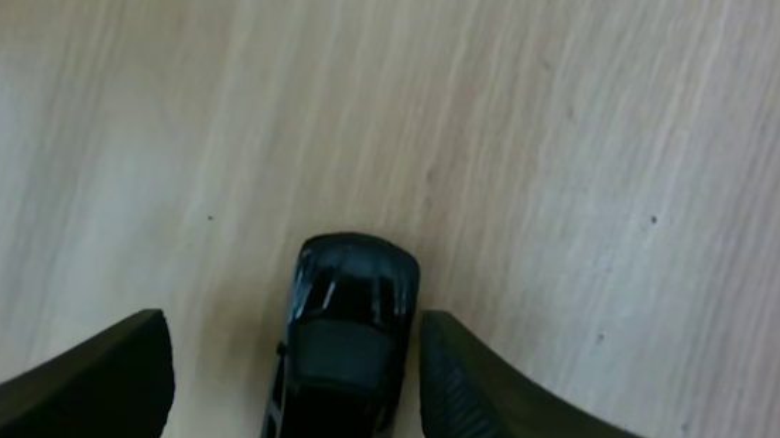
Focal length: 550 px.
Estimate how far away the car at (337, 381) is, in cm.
12.1
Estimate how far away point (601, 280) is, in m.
0.129
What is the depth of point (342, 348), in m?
0.113
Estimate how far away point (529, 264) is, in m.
0.130
